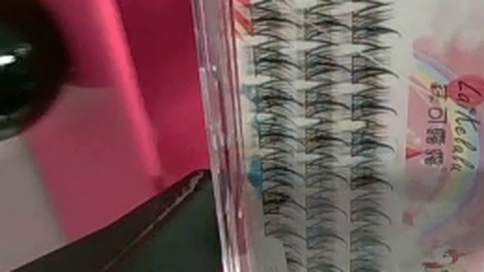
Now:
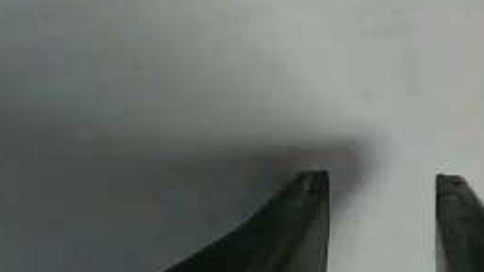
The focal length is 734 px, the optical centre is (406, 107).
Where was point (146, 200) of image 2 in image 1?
out of view
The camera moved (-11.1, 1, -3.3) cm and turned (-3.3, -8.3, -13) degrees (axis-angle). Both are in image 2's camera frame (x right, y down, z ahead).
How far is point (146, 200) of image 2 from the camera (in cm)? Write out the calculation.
In image 1: out of view, so can't triangulate
Depth ≈ 12.3 cm
